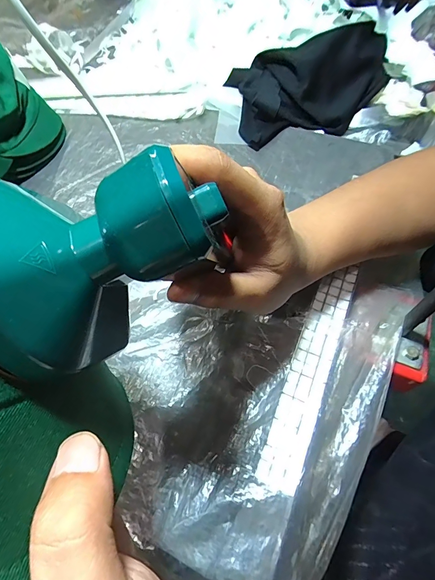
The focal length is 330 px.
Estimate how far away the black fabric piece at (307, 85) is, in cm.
42.5
